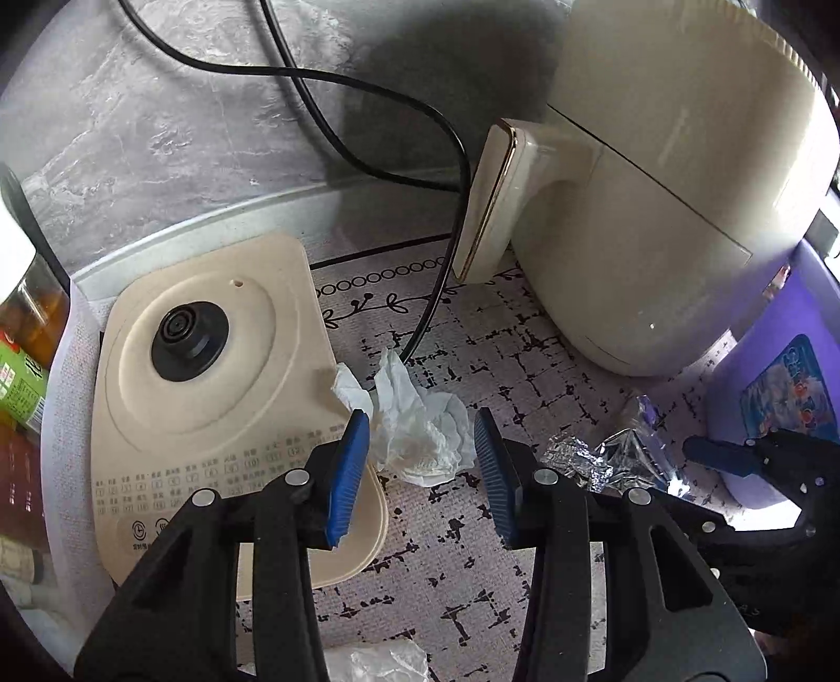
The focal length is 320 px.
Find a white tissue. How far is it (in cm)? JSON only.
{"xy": [421, 432], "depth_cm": 13.9}
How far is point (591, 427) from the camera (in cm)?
18.0
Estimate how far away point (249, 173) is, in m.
0.19
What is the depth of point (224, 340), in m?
0.16
